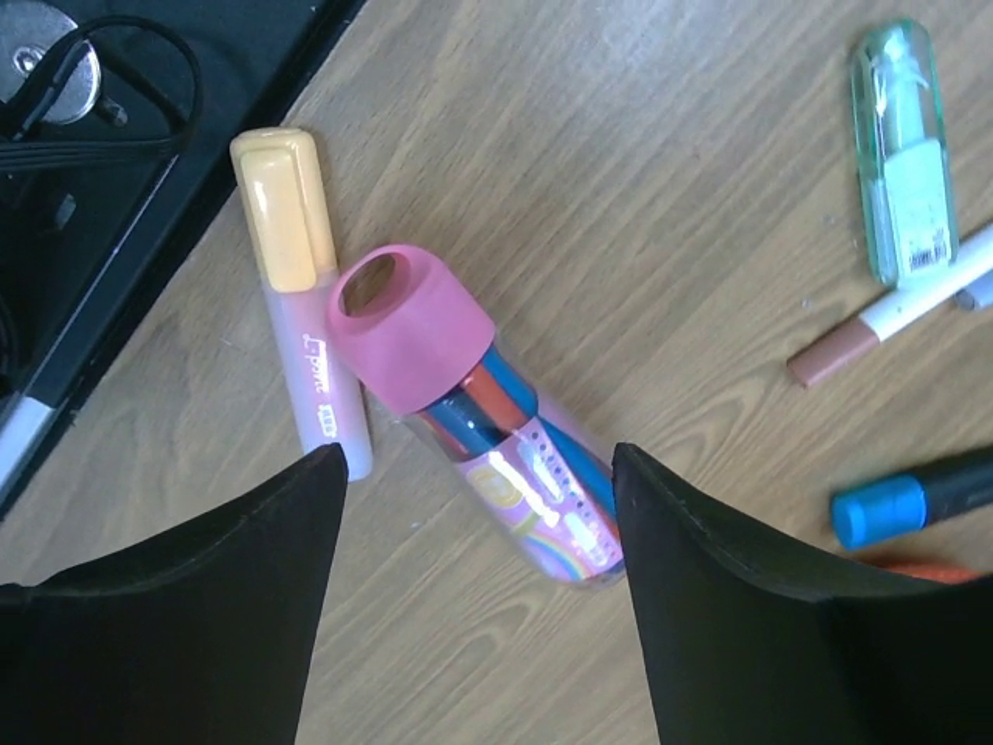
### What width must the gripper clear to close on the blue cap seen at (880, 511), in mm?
24 mm

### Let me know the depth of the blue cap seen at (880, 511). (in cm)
Maybe 25 cm.

